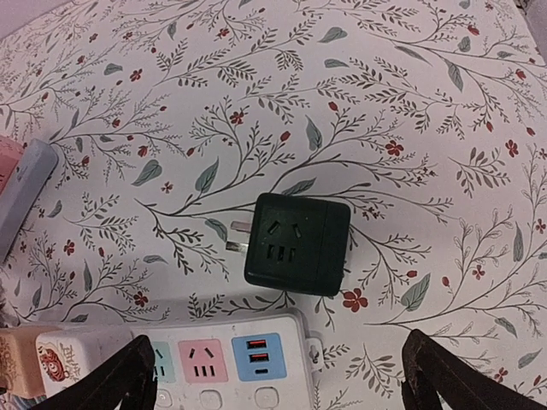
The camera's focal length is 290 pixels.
Along the viewing direction, how far away is the dark cube plug?
(1) 6.2 cm
(2) 16.6 cm
(3) 3.8 cm
(4) 10.1 cm
Answer:
2
Any idea how wide the dark cube plug is?
(1) 10.5 cm
(2) 5.6 cm
(3) 19.7 cm
Answer:
2
